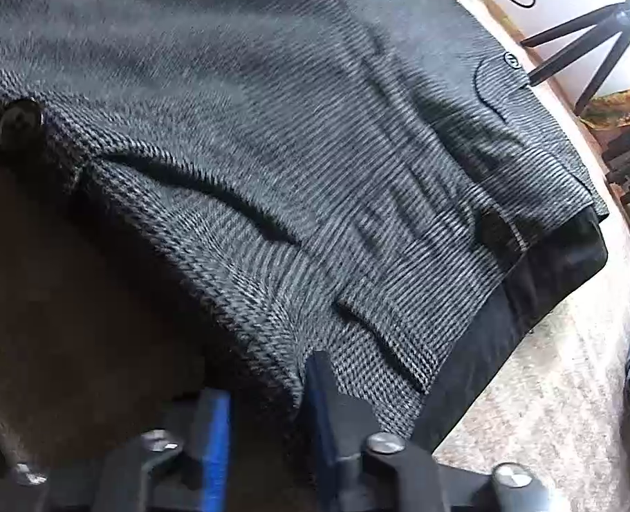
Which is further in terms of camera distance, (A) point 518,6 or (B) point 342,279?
(A) point 518,6

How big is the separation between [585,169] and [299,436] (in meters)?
0.322

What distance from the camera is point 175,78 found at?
0.157m

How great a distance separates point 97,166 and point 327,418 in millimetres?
88

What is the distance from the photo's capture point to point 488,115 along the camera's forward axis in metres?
0.223

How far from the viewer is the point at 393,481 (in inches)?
2.71

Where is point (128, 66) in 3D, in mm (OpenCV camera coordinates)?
(-74, -77, 147)

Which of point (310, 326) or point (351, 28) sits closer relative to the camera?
point (310, 326)

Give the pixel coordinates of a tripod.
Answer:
[599,37]

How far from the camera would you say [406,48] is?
23.1cm

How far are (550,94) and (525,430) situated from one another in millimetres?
380

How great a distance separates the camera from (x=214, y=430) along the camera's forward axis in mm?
81

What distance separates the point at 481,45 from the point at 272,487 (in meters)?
0.364

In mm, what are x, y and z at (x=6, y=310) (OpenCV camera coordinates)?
(-99, 19, 110)

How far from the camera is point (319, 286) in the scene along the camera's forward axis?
151 millimetres

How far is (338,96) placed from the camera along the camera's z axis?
19.4 cm

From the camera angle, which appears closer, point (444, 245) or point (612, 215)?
point (444, 245)

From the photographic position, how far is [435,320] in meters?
0.174
